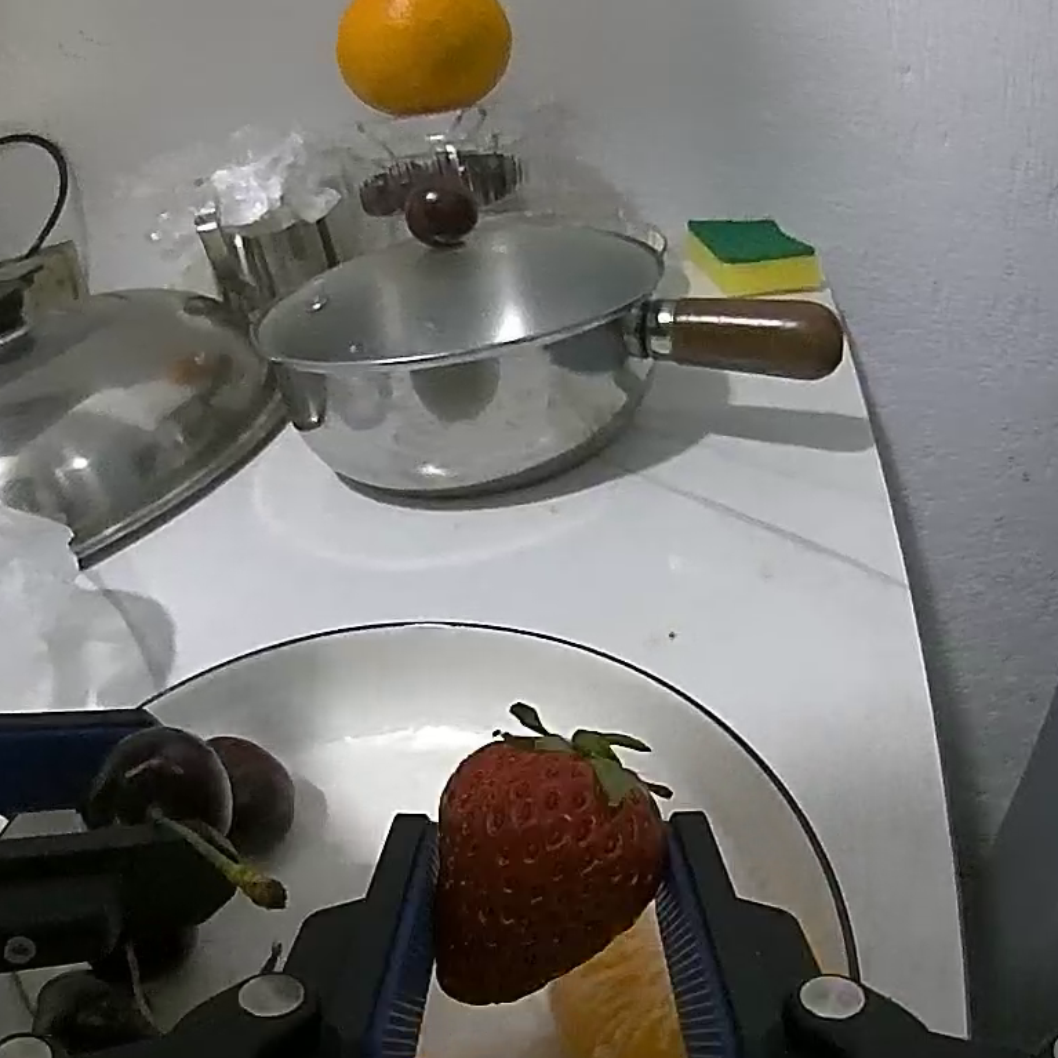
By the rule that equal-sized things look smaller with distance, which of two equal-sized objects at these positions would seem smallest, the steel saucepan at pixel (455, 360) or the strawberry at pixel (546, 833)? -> the steel saucepan
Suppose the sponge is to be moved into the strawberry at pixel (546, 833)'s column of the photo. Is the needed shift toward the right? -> no
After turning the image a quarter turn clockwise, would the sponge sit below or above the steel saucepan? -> below
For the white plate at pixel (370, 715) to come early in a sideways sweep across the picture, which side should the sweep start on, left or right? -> left
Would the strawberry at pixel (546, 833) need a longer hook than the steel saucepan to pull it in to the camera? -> no
